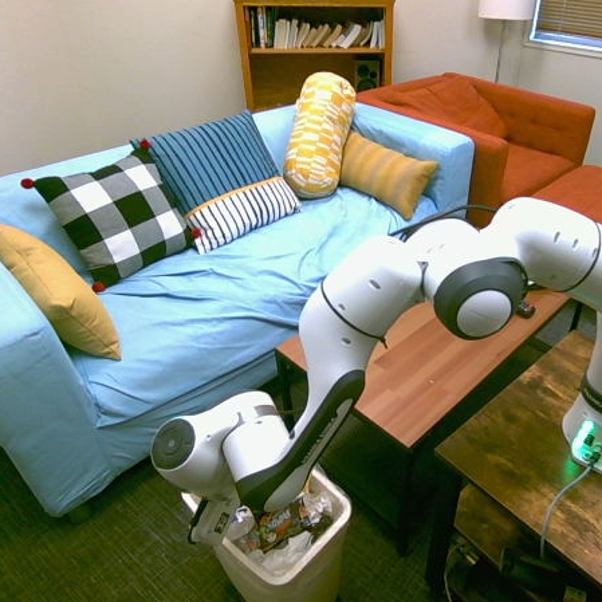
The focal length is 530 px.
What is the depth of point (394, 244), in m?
0.676
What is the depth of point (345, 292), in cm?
67.6
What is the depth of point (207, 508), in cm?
83.8
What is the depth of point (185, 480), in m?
0.727
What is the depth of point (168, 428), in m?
0.737
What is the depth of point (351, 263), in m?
0.683
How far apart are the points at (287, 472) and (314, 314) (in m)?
0.215
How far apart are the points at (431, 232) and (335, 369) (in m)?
0.225
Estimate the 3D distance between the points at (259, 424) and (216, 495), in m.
0.145
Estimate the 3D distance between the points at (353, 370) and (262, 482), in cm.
19.3
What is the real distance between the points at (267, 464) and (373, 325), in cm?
24.0
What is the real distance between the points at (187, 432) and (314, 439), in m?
0.178
